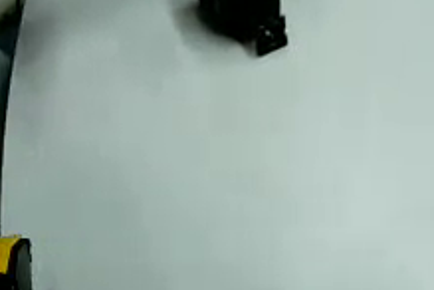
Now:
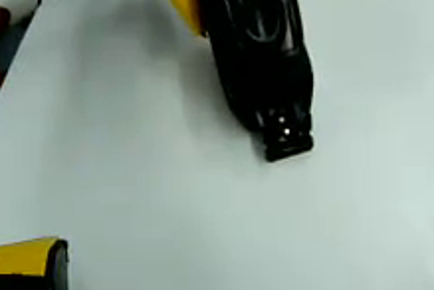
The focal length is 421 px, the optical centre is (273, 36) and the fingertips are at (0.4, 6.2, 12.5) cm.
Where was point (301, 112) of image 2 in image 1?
[276, 20]
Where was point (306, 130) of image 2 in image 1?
[281, 30]
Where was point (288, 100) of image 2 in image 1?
[266, 14]
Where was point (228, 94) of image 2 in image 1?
[217, 23]
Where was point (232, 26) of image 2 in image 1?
out of view
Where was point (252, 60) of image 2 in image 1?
out of view
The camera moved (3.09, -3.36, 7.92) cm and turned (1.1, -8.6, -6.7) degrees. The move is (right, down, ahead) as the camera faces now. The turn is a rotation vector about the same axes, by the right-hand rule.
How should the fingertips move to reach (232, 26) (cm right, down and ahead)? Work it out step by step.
Match in image 1: out of view, so can't triangulate
Estimated depth ≈ 20.1 cm
Right of the camera = (x - centre x) * depth / focal length = (232 - 273) * 20.1 / 421 = -2.0 cm
Down from the camera = (y - centre y) * depth / focal length = (26 - 36) * 20.1 / 421 = -0.5 cm
Offset = (right, down, depth) - fingertips = (-2.0, -0.5, 20.1) - (0.4, 6.2, 12.5) = (-2.4, -6.7, 7.6) cm
Between the fingers? no
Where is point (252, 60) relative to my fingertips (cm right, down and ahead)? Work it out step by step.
Match in image 1: out of view, so can't triangulate
Estimated depth ≈ 20.2 cm
Right of the camera = (x - centre x) * depth / focal length = (252 - 273) * 20.2 / 421 = -1.0 cm
Down from the camera = (y - centre y) * depth / focal length = (60 - 36) * 20.2 / 421 = 1.2 cm
Offset = (right, down, depth) - fingertips = (-1.0, 1.2, 20.2) - (0.4, 6.2, 12.5) = (-1.4, -5.0, 7.7) cm
Between the fingers? no
